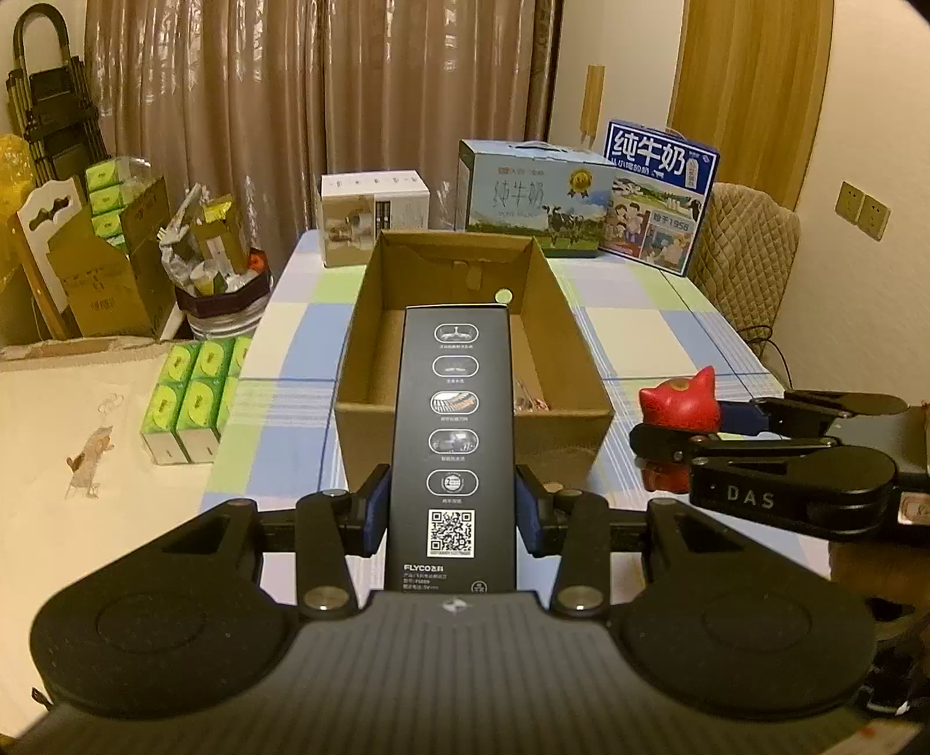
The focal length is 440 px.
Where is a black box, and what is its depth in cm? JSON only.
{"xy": [450, 525], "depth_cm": 12.3}
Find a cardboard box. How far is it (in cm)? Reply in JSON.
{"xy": [356, 205], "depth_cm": 65.6}
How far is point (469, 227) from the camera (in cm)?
73.5
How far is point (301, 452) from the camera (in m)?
0.421
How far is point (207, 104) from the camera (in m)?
1.215
